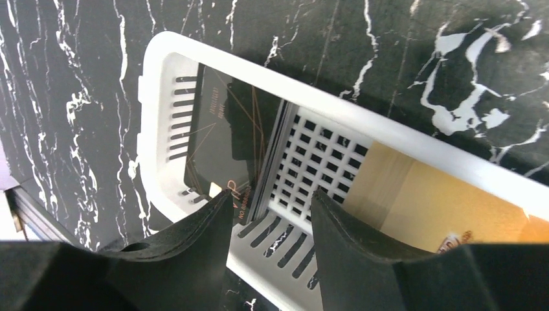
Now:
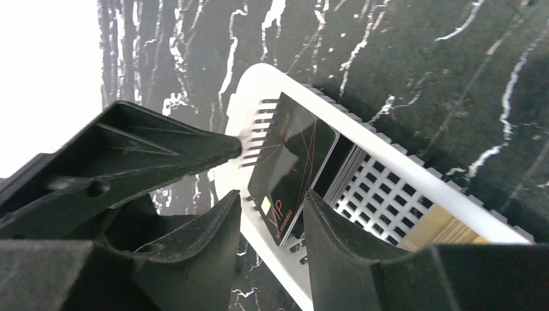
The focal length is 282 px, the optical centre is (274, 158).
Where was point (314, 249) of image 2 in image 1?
on the gripper
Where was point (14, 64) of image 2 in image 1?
out of view
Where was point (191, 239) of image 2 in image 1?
on the gripper
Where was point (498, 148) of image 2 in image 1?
[371, 61]
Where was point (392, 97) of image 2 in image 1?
[276, 38]
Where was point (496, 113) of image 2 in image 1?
[362, 29]
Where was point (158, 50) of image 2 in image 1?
[47, 49]
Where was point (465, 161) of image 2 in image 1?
[349, 82]
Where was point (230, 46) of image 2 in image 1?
[119, 26]
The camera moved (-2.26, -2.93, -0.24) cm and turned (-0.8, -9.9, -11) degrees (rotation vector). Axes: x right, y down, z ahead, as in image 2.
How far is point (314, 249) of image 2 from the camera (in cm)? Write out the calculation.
In image 1: it moves with the camera, so can't triangulate
Estimated depth ~ 10.1 cm
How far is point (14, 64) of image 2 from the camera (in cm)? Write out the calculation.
In image 1: out of view, so can't triangulate
Estimated depth ~ 41.4 cm
